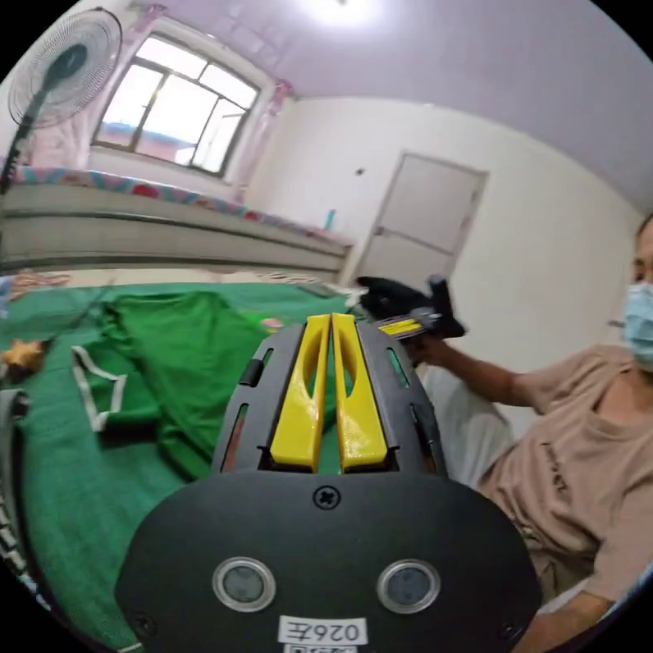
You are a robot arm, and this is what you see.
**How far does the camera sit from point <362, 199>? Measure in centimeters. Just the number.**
279.2

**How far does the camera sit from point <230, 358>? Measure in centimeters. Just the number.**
48.5

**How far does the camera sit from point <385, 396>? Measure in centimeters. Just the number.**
7.9

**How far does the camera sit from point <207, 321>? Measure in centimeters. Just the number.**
58.9

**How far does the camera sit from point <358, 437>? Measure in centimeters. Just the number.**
6.7

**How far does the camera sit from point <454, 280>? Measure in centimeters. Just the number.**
233.8

